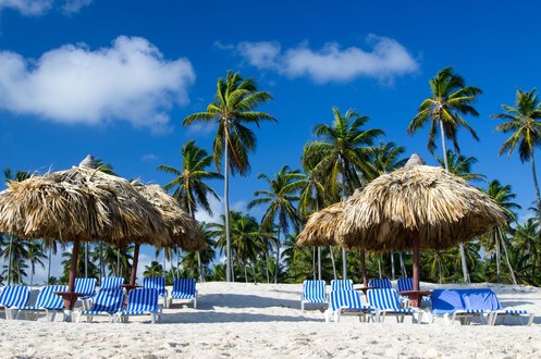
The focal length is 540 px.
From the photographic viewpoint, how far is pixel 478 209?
10.5 meters

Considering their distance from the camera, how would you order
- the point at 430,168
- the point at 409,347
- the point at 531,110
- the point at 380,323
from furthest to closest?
the point at 531,110, the point at 430,168, the point at 380,323, the point at 409,347

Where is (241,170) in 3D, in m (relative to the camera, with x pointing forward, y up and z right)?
(25.43, 0.43, -1.38)

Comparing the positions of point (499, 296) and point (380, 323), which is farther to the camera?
point (499, 296)

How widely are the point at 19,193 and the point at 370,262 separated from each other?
3392 centimetres

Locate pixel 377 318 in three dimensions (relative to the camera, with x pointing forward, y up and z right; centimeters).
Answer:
(951, -241, 185)

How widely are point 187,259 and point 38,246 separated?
15070 mm

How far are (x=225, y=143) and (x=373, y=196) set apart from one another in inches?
541

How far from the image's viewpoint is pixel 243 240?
4407cm

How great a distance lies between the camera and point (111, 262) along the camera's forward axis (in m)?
52.5

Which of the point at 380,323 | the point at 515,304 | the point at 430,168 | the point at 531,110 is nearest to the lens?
the point at 380,323

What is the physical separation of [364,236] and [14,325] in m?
7.86

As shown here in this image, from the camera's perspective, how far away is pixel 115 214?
9954mm

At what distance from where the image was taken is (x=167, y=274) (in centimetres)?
6120

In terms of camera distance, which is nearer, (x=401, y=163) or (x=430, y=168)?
(x=430, y=168)

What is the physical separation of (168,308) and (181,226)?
7.17 ft

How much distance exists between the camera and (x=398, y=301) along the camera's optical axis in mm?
9616

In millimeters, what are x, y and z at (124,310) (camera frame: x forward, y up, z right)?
(8942, -2161, -2404)

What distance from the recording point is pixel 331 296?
385 inches

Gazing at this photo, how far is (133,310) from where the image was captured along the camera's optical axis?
29.1 feet

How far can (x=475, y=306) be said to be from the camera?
30.7 feet

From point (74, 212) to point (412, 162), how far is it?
7.34 m

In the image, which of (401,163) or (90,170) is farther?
(401,163)
